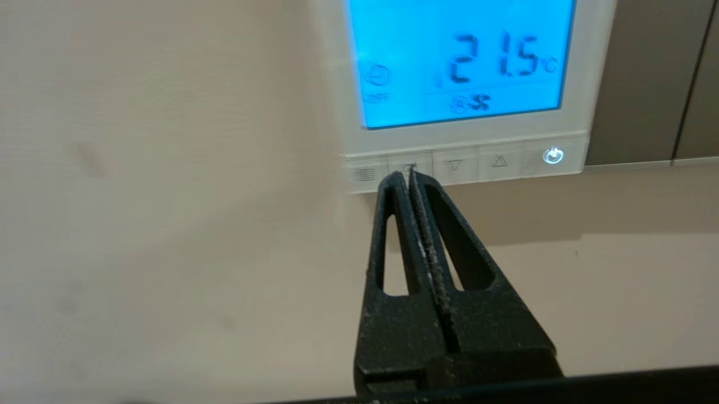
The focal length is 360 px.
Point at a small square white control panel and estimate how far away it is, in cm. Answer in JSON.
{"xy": [465, 137], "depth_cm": 11.9}
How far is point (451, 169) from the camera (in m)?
0.125
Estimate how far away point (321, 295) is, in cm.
18.0
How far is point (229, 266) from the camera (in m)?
0.174
